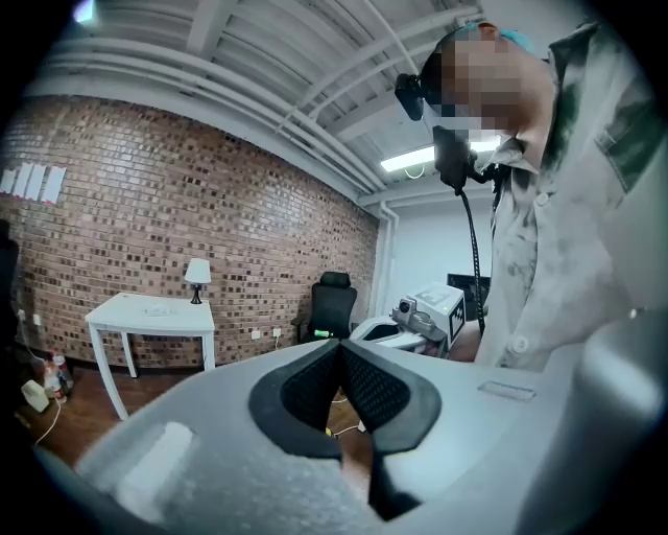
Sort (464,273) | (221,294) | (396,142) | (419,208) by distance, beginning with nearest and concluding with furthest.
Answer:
(221,294)
(396,142)
(464,273)
(419,208)

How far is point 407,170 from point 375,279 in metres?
2.01

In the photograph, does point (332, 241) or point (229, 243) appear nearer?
point (229, 243)

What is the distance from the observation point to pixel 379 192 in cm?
231.0

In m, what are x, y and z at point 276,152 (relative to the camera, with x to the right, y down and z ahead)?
(-0.653, -1.234, 1.445)

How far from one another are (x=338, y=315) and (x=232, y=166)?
1.81 meters

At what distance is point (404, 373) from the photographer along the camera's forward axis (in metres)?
0.07

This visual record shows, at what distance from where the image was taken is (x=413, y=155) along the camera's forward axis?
1.21m

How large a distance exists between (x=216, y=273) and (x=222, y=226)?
1.364 feet

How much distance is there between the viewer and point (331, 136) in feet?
4.42

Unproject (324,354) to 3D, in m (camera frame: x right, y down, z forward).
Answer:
(-0.008, 0.057, 0.092)

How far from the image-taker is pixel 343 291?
167.5 centimetres

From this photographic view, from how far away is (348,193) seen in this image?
7.625 feet

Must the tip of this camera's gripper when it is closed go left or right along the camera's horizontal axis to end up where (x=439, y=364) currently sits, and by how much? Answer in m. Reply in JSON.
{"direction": "right", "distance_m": 0.048}

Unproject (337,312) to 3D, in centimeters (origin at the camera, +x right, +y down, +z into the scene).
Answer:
(1.7, 50.9, 163.2)

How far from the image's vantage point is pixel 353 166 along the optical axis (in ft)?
6.00

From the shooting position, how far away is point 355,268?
2598 mm

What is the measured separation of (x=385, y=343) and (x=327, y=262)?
6.416ft

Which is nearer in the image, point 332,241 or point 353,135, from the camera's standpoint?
point 353,135

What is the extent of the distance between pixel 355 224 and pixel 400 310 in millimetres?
2415

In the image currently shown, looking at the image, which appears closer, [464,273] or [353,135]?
[353,135]

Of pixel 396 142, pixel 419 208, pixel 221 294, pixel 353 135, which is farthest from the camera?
pixel 419 208

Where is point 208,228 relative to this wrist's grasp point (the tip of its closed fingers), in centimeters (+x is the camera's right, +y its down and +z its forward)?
(-108.9, -36.5, 99.5)

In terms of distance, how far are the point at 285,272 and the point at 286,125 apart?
1.49m

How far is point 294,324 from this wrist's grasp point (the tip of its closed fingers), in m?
1.41

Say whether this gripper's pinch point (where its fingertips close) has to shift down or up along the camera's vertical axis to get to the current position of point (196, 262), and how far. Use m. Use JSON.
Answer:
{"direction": "up", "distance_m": 0.071}

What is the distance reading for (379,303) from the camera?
2553mm
